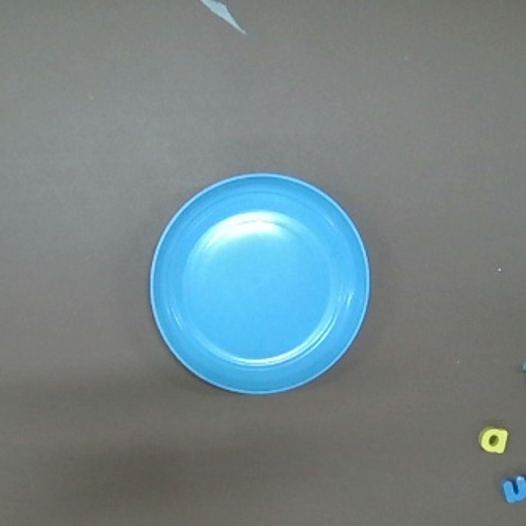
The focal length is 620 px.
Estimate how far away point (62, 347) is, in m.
0.573
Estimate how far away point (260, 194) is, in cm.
54.7
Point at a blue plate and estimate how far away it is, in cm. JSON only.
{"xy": [260, 284], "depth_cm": 56.5}
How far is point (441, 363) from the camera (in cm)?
59.2
